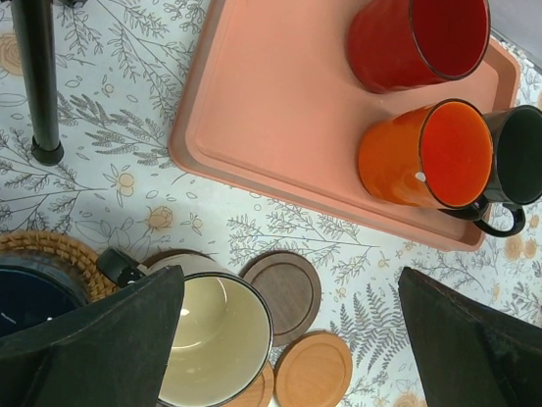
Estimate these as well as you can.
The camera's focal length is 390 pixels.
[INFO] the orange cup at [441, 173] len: 11.4 cm
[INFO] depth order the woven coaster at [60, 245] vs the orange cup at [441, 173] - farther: the orange cup
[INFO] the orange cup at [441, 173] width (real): 8.0 cm
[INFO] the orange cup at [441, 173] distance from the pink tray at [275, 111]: 15.7 cm
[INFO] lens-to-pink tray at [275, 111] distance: 32.6 cm
